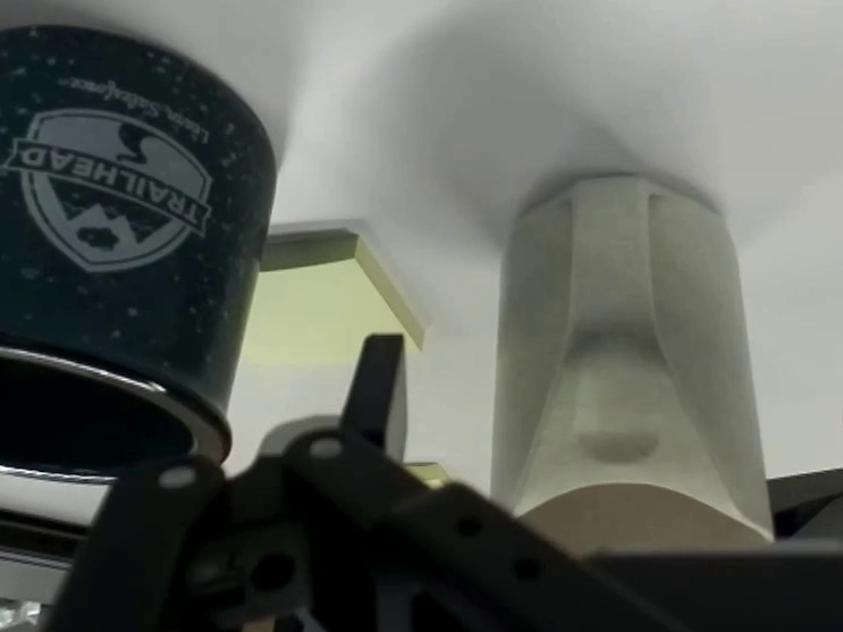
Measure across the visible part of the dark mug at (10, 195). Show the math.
Real size: about 12.4 cm
Edge pixels: (10, 30), (10, 472)
Size in the image = 472 - 30 = 442 px
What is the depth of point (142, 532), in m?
0.096
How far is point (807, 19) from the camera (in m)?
0.202
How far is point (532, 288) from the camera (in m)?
0.249
